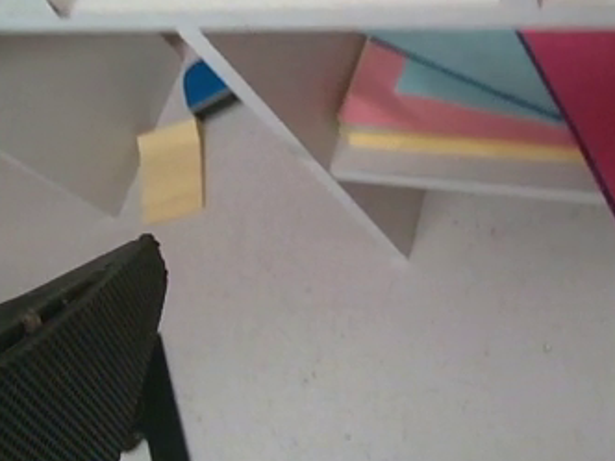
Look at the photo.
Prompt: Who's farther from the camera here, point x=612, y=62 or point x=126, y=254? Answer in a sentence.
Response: Point x=612, y=62 sits farther back.

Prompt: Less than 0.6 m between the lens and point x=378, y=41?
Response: Yep.

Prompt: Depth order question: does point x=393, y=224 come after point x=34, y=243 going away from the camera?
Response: Nope.

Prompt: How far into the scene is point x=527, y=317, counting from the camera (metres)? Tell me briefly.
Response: Approximately 0.414 m.

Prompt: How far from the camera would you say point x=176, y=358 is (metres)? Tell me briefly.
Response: Looks like 0.509 m.

